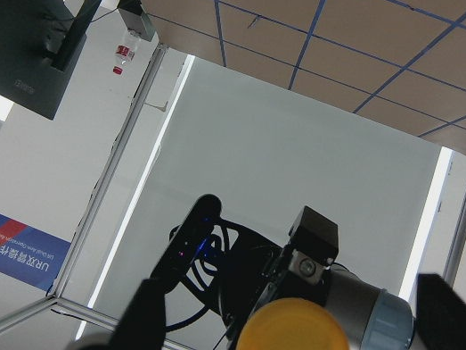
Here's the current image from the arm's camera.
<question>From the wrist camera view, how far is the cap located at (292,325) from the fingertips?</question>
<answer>0.014 m</answer>
